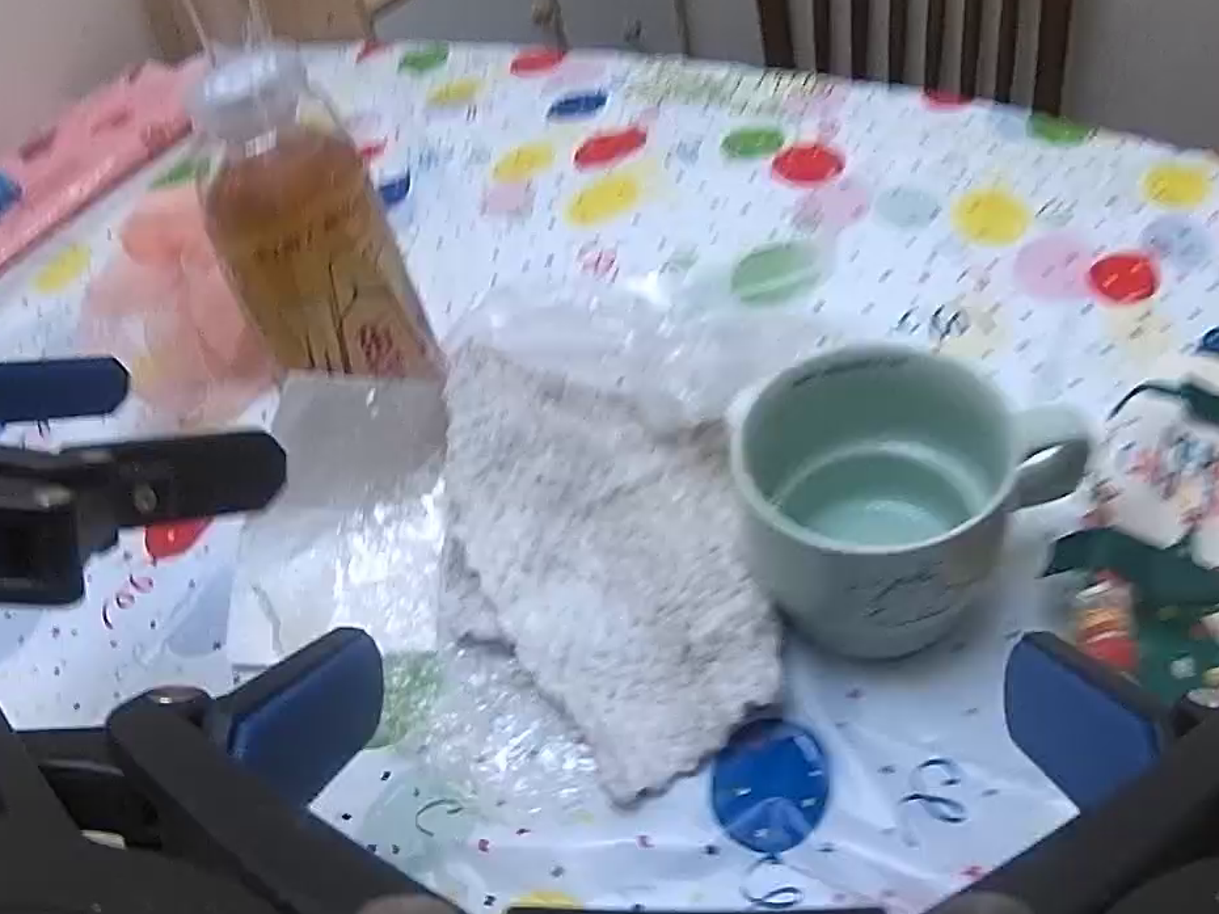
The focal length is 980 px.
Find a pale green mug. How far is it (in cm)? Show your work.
Location: (884, 467)
Endpoints: (772, 377), (993, 567)
Size in pixels = √((993 - 772)² + (567 - 377)²) = 291 px
Real size ≈ 9.2 cm
Distance from the camera = focal length × real size / size in pixels = 980 × 9.2 / 291 = 31.0 cm
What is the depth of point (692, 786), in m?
0.290
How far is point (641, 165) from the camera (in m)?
0.565
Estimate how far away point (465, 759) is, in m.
0.305
